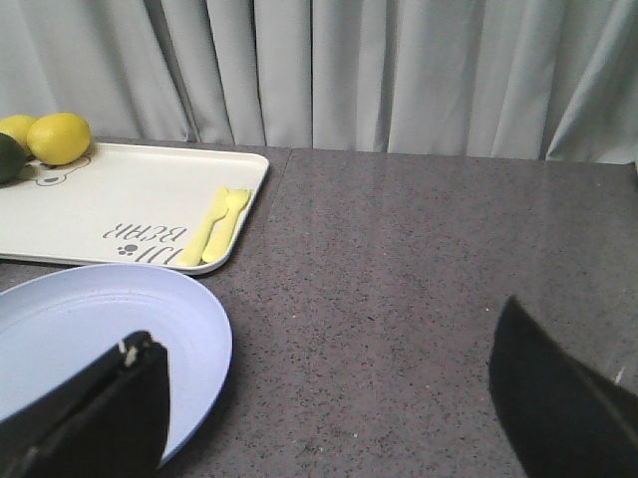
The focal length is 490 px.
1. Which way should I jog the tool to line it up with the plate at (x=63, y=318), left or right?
Left, I think.
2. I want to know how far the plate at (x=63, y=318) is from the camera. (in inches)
16.6 inches or so.
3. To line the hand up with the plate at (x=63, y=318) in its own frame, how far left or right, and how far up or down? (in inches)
It's 8.7 inches to the left and 5.9 inches down in the gripper's frame.
